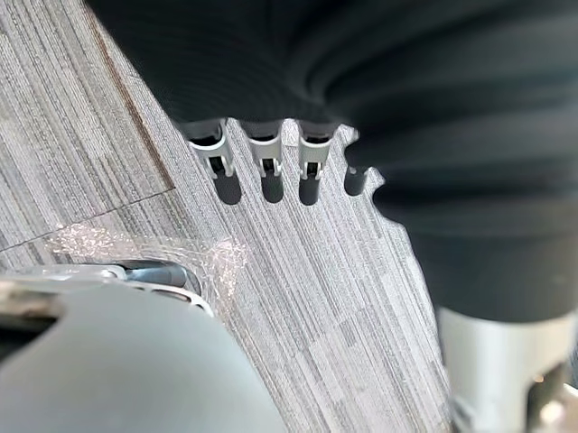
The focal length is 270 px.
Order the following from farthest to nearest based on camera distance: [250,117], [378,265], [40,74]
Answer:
[378,265], [40,74], [250,117]

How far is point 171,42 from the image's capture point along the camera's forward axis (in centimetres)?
6.3

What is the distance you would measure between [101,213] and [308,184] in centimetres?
39.3

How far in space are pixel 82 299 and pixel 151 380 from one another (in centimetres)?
4.1

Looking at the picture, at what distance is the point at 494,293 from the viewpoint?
0.06 metres

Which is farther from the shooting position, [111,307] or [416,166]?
[111,307]

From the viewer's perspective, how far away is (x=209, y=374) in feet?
0.36

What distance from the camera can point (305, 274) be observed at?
1.843ft

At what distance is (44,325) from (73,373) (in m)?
0.02

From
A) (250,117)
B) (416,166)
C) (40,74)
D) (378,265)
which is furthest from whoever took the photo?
(378,265)

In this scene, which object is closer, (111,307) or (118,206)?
(111,307)

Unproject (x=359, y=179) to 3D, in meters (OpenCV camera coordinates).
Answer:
(0.041, -0.030, 0.175)

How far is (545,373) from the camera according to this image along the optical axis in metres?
0.07

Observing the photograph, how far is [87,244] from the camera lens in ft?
1.39

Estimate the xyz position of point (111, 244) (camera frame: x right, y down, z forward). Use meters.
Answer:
(-0.293, 0.032, 0.434)

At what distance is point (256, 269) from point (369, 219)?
0.27m

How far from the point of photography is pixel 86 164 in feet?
1.40

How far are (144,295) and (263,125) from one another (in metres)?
0.09

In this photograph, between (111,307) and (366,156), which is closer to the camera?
(366,156)

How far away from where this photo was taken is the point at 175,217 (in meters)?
0.47

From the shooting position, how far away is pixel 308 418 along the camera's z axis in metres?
0.58

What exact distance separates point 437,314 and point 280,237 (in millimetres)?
472

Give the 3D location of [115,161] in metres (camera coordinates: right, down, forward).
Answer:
(-0.291, -0.103, 0.439)
